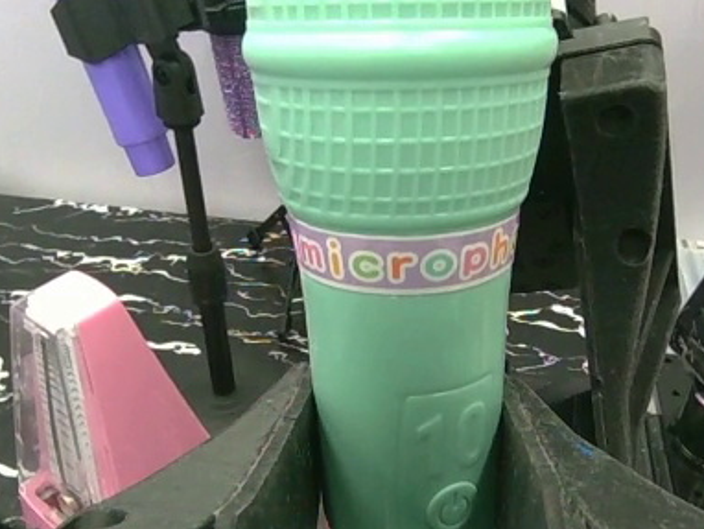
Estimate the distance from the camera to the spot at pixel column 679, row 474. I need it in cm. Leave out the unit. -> 49.1
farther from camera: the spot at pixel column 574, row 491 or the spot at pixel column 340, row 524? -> spot at pixel column 340, row 524
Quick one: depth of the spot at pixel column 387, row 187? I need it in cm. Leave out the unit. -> 9.4
